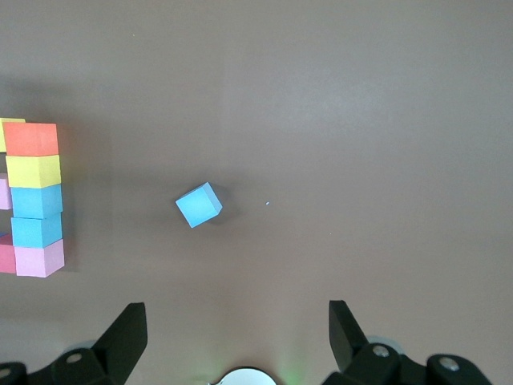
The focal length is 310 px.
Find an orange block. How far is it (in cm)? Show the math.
Location: (27, 139)
Edge pixels: (30, 123), (30, 156)
Span in the image = 156 - 123 = 33 px
Real span ≈ 6.0 cm
Distance = focal length * real span / span in the image = 310 * 6.0 / 33 = 56.4 cm
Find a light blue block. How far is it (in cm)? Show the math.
Location: (40, 204)
Edge pixels: (36, 188), (38, 218)
Span in the image = sqrt((38 - 36)^2 + (218 - 188)^2) = 30 px
Real span ≈ 5.8 cm
Distance = focal length * real span / span in the image = 310 * 5.8 / 30 = 59.9 cm
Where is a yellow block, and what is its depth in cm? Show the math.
Location: (27, 172)
Edge pixels: (33, 157), (33, 187)
Span in the image = 187 - 157 = 30 px
Real span ≈ 5.8 cm
Distance = focal length * real span / span in the image = 310 * 5.8 / 30 = 59.9 cm
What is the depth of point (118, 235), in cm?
66.2
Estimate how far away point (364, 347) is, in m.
0.111
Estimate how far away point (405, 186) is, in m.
0.622
